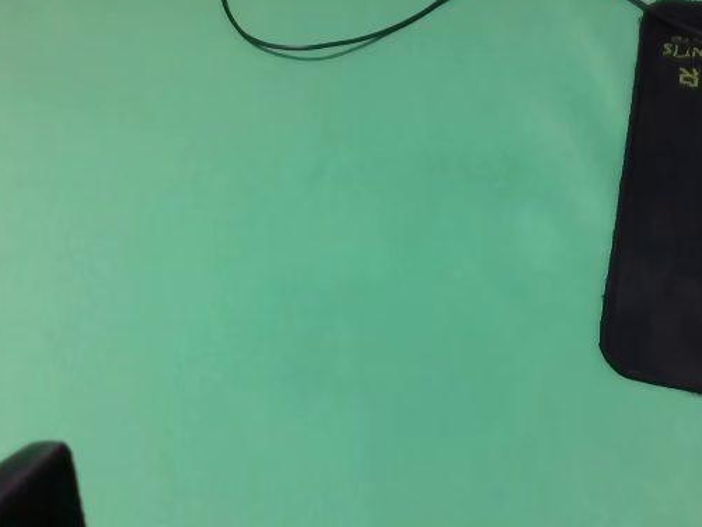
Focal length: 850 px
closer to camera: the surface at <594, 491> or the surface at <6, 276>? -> the surface at <594, 491>
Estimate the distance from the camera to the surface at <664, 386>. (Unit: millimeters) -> 364 mm
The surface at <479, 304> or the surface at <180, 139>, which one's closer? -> the surface at <479, 304>
